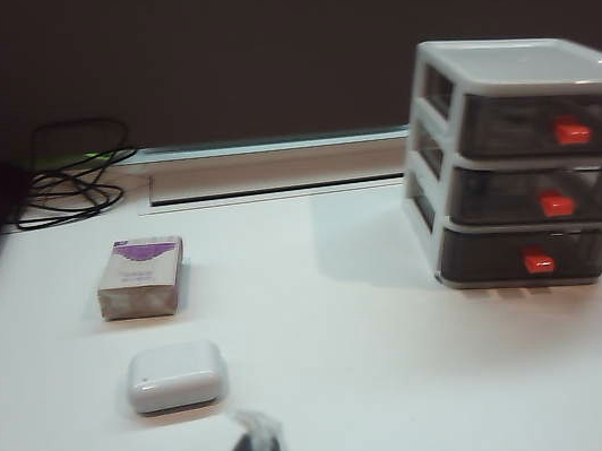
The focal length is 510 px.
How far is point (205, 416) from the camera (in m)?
0.30
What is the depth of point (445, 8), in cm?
64.0
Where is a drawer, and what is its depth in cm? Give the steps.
Location: (585, 193)
Endpoints: (544, 170), (546, 222)
Span in the image = sqrt((546 - 544)**2 + (222 - 170)**2) = 52 px
True span ~ 3.9 cm
Distance = focal length * true span / span in the image = 510 * 3.9 / 52 = 38.2 cm
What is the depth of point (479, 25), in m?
0.66
